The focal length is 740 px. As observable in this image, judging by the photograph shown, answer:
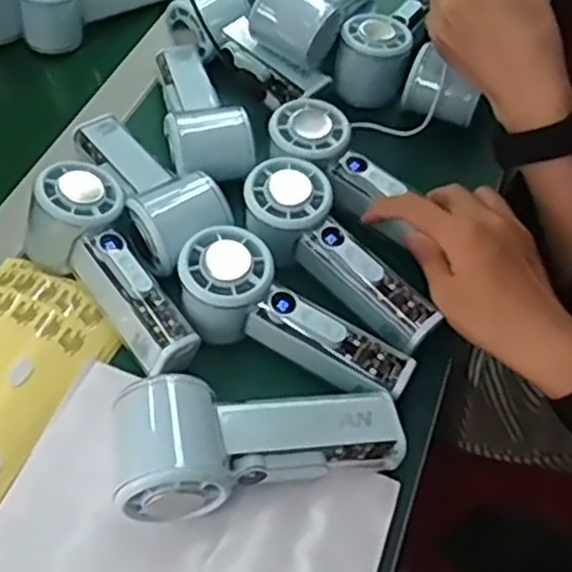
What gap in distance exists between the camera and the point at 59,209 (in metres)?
0.455

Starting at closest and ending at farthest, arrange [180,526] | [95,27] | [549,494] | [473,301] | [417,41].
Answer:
[180,526], [473,301], [417,41], [95,27], [549,494]

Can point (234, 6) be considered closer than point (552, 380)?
No

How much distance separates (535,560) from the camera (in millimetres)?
920

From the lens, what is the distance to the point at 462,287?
456 mm

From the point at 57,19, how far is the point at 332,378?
41.4 centimetres

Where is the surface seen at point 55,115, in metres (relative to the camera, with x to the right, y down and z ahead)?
(-0.224, -0.166, 0.700)

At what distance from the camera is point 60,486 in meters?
0.391

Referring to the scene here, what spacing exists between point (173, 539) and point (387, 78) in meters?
0.393

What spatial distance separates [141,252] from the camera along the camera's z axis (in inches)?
18.73

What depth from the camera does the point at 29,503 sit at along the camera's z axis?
388 mm

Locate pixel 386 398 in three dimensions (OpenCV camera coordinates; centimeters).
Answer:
(5.6, 6.2, 42.8)

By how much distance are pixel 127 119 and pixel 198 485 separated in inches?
14.02

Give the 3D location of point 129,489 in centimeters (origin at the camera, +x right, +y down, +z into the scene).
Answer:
(-7.7, 9.9, 37.0)

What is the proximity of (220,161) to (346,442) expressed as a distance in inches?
8.62

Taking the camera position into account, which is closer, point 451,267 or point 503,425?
point 451,267

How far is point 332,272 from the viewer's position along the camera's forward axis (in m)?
0.482

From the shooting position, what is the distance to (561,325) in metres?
0.438

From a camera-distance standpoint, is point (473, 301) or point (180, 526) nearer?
point (180, 526)

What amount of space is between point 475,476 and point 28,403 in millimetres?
638

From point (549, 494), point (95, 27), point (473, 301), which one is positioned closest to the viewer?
point (473, 301)

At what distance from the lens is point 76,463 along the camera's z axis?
395 millimetres

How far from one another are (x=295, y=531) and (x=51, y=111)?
477 mm
